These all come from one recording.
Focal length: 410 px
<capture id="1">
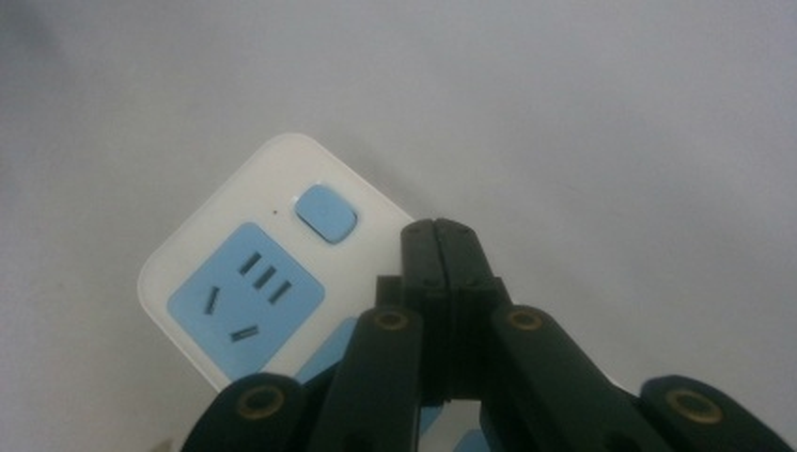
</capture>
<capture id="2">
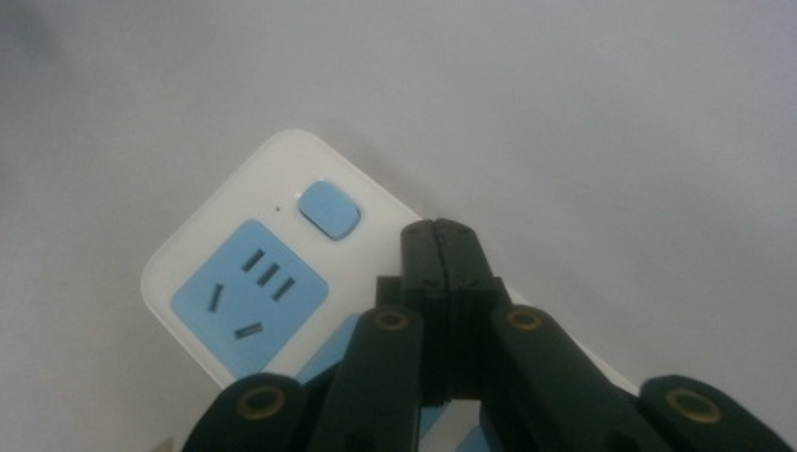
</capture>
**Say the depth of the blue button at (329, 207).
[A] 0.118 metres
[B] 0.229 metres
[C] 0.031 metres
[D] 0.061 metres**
A

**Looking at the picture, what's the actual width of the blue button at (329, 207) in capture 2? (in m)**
0.012 metres

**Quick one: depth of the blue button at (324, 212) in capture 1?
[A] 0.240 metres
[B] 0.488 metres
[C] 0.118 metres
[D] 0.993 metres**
C

